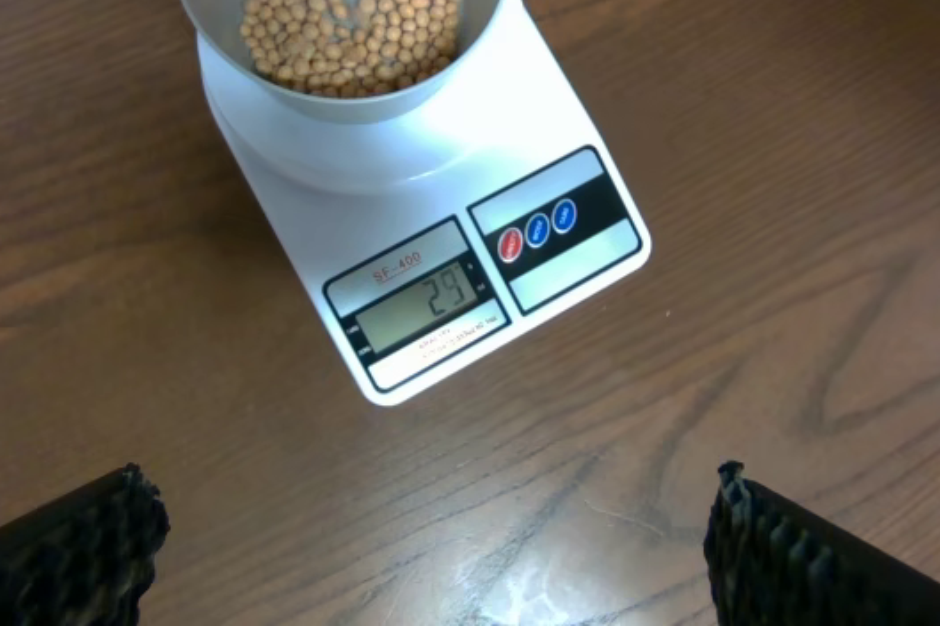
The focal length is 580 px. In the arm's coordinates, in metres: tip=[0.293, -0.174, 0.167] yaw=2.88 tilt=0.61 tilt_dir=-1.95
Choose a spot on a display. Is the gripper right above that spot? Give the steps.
Display: at (441, 294)
Spot straight below the gripper: (405, 436)
Gap right in the image ≈ 0.014 m
Gap up in the image ≈ 0.064 m
Image right, in the arm's axes = (cos(yaw), sin(yaw)) = (cos(2.88), sin(2.88)) = (-0.966, 0.259)
Image up, in the arm's axes = (-sin(yaw), cos(yaw)) = (-0.259, -0.966)
Move = gap right × image right + gap up × image up = 0.014 × (-0.966, 0.259) + 0.064 × (-0.259, -0.966) = (-0.030, -0.058) m
Target = tip + move = (0.293, -0.174) + (-0.030, -0.058) = (0.263, -0.232) m
Length of the move = √((-0.030)² + (-0.058)²) = 0.065 m
Lined up (within 0.02 m)? 0.065 ≥ 0.02, so no
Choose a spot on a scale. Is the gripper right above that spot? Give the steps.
Scale: at (454, 216)
Spot straight below the gripper: (405, 436)
Gap right in the image ≈ 0.019 m
Gap up in the image ≈ 0.098 m
Image right, in the arm's axes = (cos(yaw), sin(yaw)) = (cos(2.88), sin(2.88)) = (-0.966, 0.259)
Image up, in the arm's axes = (-sin(yaw), cos(yaw)) = (-0.259, -0.966)
Move = gap right × image right + gap up × image up = 0.019 × (-0.966, 0.259) + 0.098 × (-0.259, -0.966) = (-0.044, -0.090) m
Target = tip + move = (0.293, -0.174) + (-0.044, -0.090) = (0.249, -0.264) m
Length of the move = √((-0.044)² + (-0.090)²) = 0.100 m
Lined up (within 0.02 m)? 0.100 ≥ 0.02, so no
